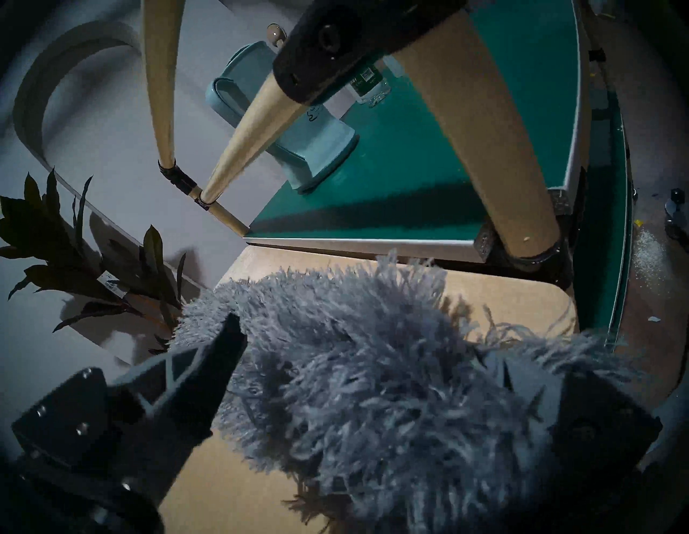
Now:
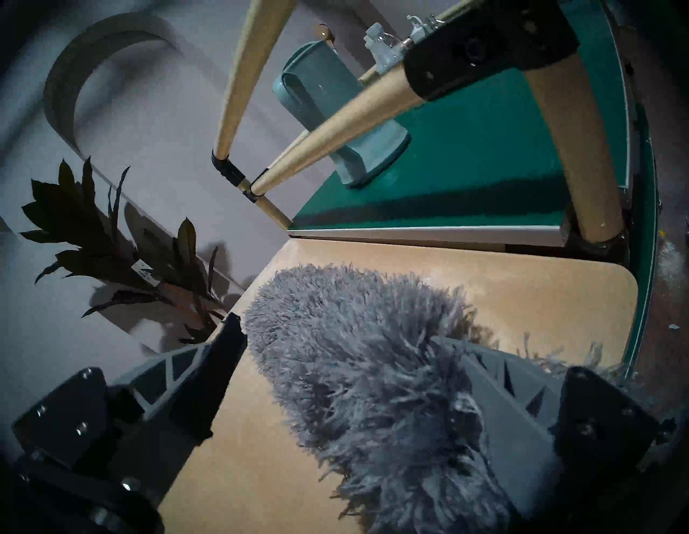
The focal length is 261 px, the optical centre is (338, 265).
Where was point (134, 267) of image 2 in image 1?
[100, 279]
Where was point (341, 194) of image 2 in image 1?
[293, 200]
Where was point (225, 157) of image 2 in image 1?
[173, 166]
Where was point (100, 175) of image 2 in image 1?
[66, 187]
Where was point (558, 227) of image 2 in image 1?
[472, 242]
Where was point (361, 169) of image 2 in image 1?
[307, 174]
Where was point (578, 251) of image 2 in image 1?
[502, 267]
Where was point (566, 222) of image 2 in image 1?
[488, 235]
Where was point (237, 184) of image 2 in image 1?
[188, 192]
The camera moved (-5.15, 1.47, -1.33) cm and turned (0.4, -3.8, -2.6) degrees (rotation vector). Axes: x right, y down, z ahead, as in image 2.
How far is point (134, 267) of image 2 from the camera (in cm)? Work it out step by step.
In image 1: (100, 279)
Lens distortion: too large to triangulate
Estimated depth ≈ 96.3 cm
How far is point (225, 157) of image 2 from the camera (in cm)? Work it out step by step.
In image 1: (173, 166)
Lens distortion: too large to triangulate
Estimated depth ≈ 48.6 cm
